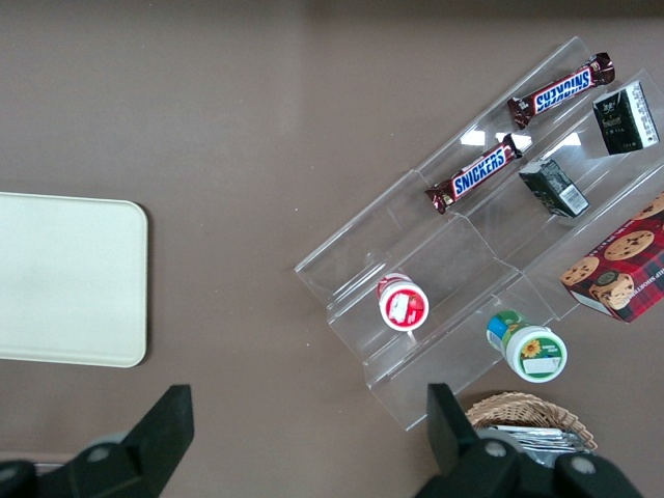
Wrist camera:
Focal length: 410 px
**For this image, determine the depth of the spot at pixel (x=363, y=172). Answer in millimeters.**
approx. 596 mm

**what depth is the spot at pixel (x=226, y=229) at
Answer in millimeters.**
approx. 613 mm

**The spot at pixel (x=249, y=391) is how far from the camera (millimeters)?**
approx. 644 mm

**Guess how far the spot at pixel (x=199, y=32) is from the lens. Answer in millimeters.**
approx. 579 mm

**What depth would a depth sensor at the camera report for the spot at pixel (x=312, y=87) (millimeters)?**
approx. 581 mm

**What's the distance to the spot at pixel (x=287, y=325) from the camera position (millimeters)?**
approx. 626 mm

